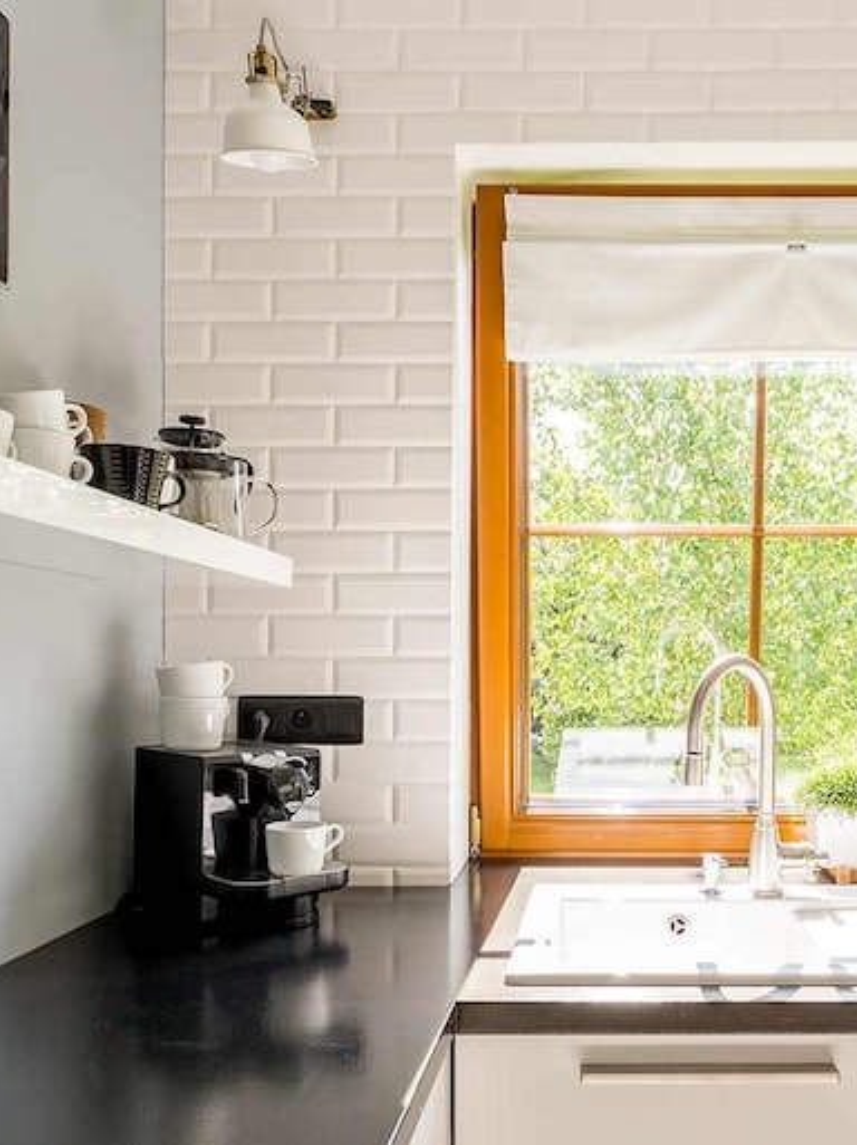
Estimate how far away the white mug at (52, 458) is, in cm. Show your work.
Opposite edges: (11, 451), (92, 467)
Real size ≈ 8.4 cm
Size in pixels = √((92 − 11)² + (467 − 451)²) = 83 px
Focal length ≈ 1320 px
Distance from the camera = focal length × real size ÷ size in pixels = 1320 × 8.4 ÷ 83 = 133.6 cm
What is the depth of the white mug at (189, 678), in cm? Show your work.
Opposite edges: (156, 681), (233, 677)
Real size ≈ 11.7 cm
Size in pixels = √((233 − 156)² + (681 − 677)²) = 77 px
Distance from the camera = focal length × real size ÷ size in pixels = 1320 × 11.7 ÷ 77 = 200.6 cm
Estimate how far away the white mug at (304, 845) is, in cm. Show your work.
Opposite edges: (264, 837), (344, 837)
Real size ≈ 11.7 cm
Size in pixels = 344 − 264 = 80 px
Distance from the camera = focal length × real size ÷ size in pixels = 1320 × 11.7 ÷ 80 = 193.0 cm
